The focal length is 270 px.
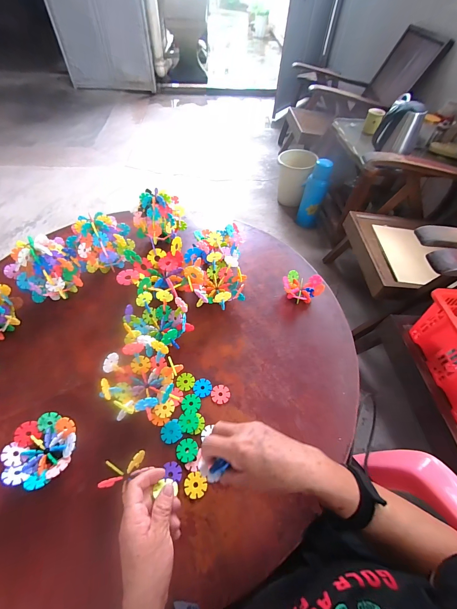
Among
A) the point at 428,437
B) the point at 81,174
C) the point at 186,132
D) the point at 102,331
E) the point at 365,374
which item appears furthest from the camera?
the point at 186,132

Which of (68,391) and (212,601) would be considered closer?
(212,601)

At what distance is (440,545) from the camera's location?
274 mm

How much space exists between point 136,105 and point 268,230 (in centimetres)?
176.1

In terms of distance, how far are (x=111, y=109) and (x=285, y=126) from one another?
4.634 ft

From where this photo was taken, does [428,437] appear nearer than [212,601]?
No

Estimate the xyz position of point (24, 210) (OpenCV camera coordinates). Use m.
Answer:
(-1.120, -0.516, 1.465)

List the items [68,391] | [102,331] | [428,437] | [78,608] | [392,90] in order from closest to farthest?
[78,608], [68,391], [102,331], [428,437], [392,90]

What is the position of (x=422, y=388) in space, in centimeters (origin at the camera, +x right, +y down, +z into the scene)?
(50.5, 21.8, 69.3)

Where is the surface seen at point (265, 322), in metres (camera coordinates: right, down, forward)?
(0.077, 0.037, 0.550)

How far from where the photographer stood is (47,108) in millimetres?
2005

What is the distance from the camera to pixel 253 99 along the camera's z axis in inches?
89.05

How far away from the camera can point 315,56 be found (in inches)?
83.77

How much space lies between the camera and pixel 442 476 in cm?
37.5

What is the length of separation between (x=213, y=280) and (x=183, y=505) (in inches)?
15.38

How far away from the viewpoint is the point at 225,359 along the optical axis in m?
0.498

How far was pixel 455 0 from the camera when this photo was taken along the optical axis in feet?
4.090

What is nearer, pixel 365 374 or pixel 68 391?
pixel 68 391

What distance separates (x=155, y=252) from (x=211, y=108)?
92.25 inches

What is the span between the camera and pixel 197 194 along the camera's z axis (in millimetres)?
1671

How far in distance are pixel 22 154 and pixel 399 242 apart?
2336mm

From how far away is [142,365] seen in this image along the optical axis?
452mm

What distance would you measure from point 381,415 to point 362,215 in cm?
76.3
